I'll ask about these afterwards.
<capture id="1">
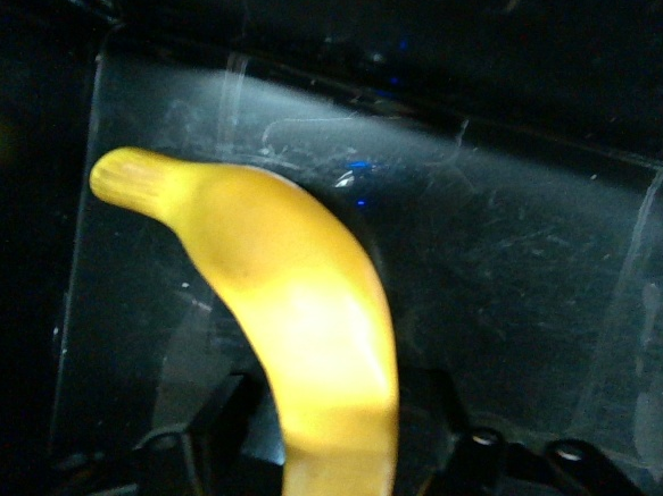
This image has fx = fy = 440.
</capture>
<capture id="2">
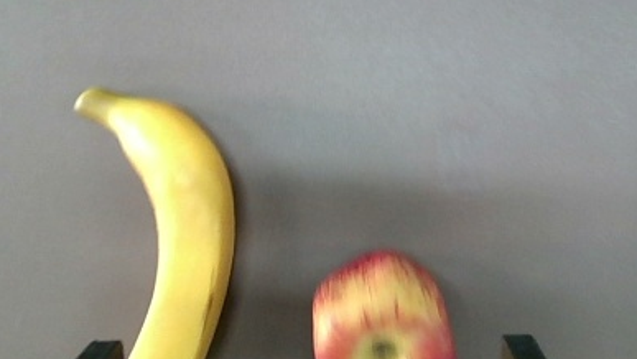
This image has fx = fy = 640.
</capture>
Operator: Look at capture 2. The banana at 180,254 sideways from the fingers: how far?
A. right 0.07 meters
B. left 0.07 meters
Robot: B. left 0.07 meters
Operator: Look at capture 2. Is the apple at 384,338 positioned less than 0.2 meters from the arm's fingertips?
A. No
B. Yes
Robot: B. Yes
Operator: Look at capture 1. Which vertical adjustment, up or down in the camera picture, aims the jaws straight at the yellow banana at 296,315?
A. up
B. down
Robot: A. up
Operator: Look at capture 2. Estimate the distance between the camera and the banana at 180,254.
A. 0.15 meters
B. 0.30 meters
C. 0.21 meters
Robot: B. 0.30 meters
